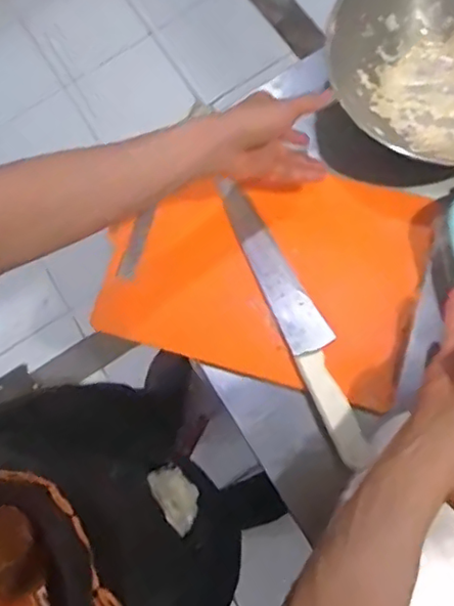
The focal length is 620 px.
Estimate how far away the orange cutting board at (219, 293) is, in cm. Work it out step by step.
Edge pixels: (108, 232), (413, 310)
True size parallel to the image plane ≈ 35.7 cm
Size in the image = √((413 − 108)² + (310 − 232)²) = 315 px
Depth = focal length × true size ÷ size in the image = 620 × 35.7 ÷ 315 = 70.3 cm
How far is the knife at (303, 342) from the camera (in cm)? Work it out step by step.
Edge pixels: (234, 182), (365, 464)
True size parallel to the image plane ≈ 34.0 cm
Size in the image = √((365 − 234)² + (464 − 182)²) = 311 px
Depth = focal length × true size ÷ size in the image = 620 × 34.0 ÷ 311 = 67.8 cm
